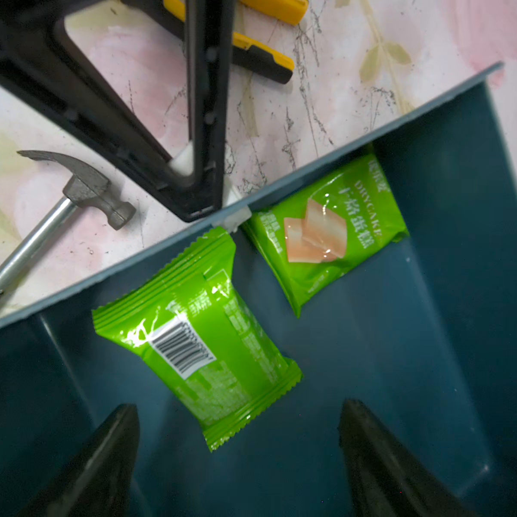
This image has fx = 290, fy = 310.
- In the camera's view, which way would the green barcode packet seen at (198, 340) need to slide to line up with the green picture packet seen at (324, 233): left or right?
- Right.
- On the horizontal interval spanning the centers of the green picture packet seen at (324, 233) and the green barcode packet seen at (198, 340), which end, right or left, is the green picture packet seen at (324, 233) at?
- Right.
